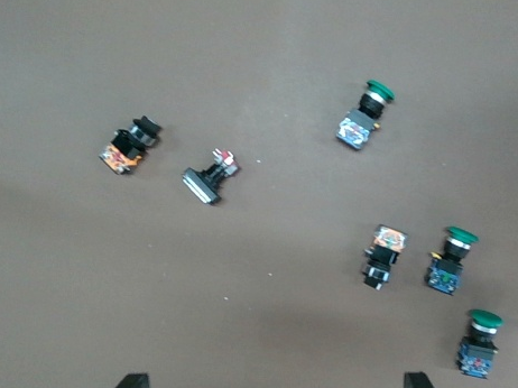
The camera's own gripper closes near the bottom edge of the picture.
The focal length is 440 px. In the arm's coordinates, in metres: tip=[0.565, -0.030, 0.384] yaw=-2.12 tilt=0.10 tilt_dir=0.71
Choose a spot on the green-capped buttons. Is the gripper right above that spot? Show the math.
Green-capped buttons: at (452, 261)
Spot straight below the gripper: (324, 250)
Offset right in the image ≈ 0.156 m
Offset up in the image ≈ -0.012 m
Image right, in the arm's axes = (cos(yaw), sin(yaw)) = (cos(-2.12), sin(-2.12)) = (-0.522, -0.853)
Image up, in the arm's axes = (-sin(yaw), cos(yaw)) = (0.853, -0.522)
Move = offset right × image right + offset up × image up = 0.156 × (-0.522, -0.853) + (-0.012) × (0.853, -0.522) = (-0.092, -0.127) m
Goal = tip + move = (0.565, -0.030) + (-0.092, -0.127) = (0.473, -0.157) m
Length of the move = √((-0.092)² + (-0.127)²) = 0.157 m
Lined up (within 0.02 m)? 0.157 ≥ 0.02, so no
